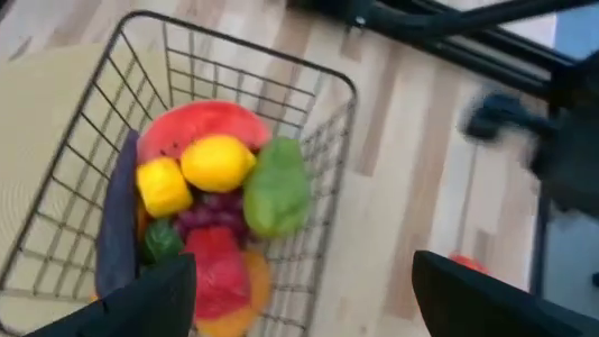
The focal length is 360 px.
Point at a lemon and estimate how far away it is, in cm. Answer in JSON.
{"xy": [217, 157], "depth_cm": 33.4}
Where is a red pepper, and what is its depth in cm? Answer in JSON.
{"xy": [221, 275], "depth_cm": 28.5}
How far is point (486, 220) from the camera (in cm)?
46.5
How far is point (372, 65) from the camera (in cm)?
49.7
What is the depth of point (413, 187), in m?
0.460
